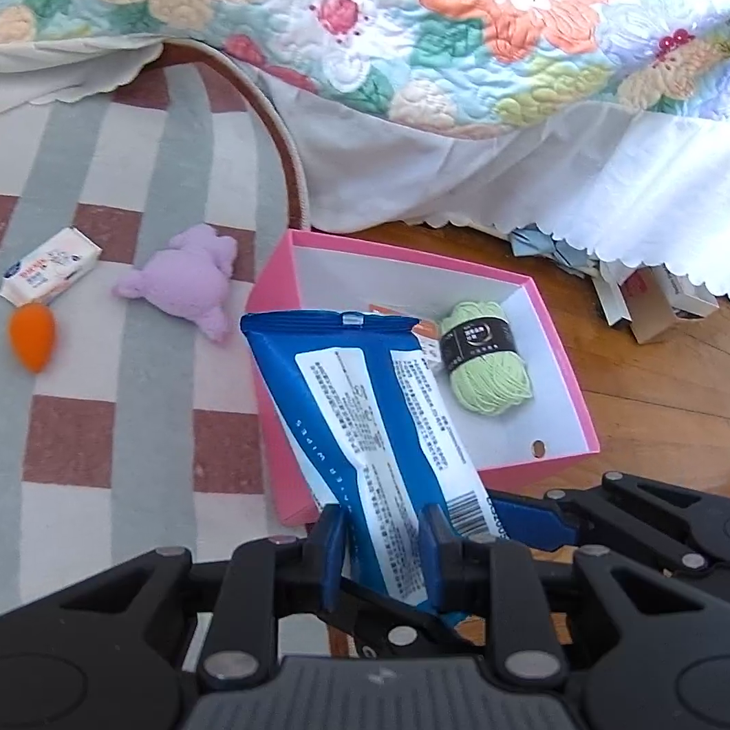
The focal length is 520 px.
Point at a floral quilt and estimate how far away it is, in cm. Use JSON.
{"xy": [442, 54], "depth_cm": 39.2}
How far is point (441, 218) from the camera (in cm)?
64.4
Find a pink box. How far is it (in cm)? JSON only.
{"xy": [276, 281], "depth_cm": 37.9}
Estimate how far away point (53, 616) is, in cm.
6.1
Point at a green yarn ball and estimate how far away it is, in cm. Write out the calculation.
Pixel: (486, 364)
Endpoints: (458, 303), (503, 412)
Span in the image = √((503 - 458)² + (412 - 303)²) = 118 px
Physical span ≈ 12.3 cm
Depth = focal length × physical span / span in the image = 520 × 12.3 / 118 = 54.2 cm
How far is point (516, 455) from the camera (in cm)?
53.2
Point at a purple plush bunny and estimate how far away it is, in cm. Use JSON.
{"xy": [188, 281], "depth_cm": 39.7}
